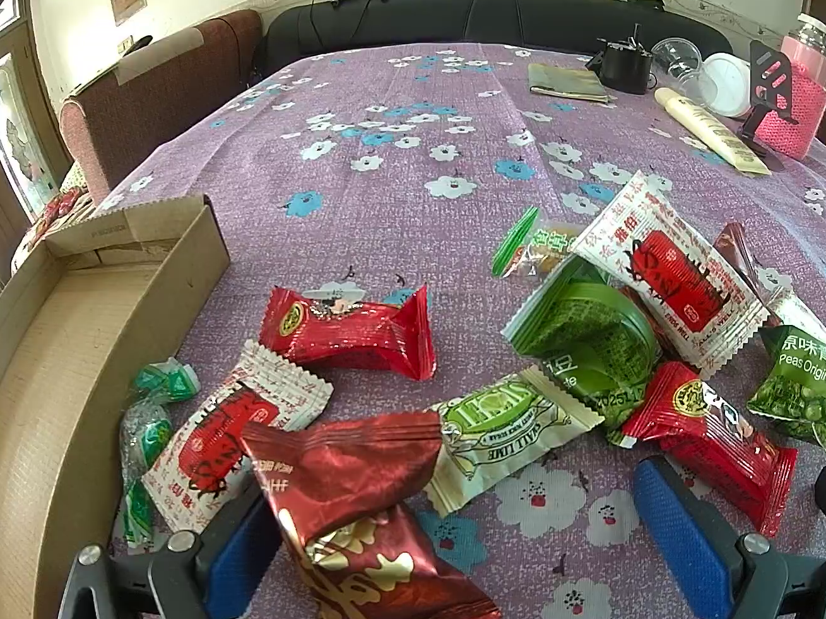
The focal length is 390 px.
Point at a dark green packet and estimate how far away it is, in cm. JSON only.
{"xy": [585, 329], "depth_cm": 11.3}
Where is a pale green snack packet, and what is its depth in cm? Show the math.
Pixel: (508, 423)
Endpoints: (475, 391), (521, 468)
Apparent size = √((521 - 475)² + (468 - 391)²) = 90 px
True size ≈ 2.5 cm
Depth = focal length × true size / apparent size = 390 × 2.5 / 90 = 10.8 cm
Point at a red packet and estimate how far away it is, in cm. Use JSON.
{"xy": [312, 332], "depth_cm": 12.4}
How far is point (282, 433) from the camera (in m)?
0.088
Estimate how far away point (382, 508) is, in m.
0.079
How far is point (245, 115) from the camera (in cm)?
30.1
